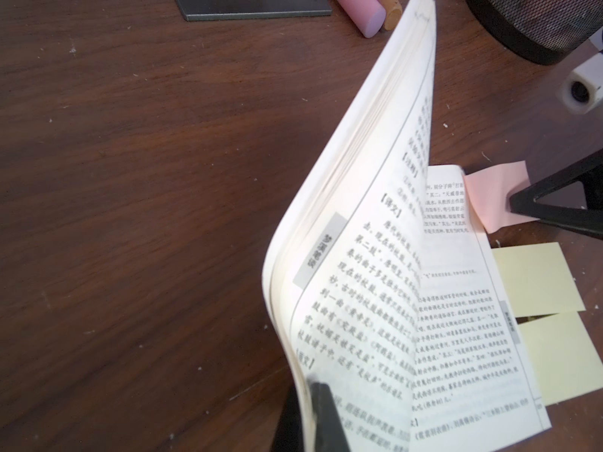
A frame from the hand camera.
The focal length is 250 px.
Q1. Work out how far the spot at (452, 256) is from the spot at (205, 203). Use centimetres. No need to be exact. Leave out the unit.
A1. 18

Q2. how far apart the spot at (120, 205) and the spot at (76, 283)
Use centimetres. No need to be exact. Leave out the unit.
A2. 4

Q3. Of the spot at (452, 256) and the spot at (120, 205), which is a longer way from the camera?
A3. spot at (452, 256)

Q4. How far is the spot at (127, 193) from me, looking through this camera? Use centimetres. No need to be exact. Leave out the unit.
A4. 15

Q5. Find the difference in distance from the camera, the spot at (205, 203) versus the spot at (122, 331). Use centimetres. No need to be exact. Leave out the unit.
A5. 3

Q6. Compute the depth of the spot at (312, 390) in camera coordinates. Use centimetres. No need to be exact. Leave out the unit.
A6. 9

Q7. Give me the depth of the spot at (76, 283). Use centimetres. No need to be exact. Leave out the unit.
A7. 13

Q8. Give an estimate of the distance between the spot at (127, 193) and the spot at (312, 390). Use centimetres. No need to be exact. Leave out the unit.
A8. 15

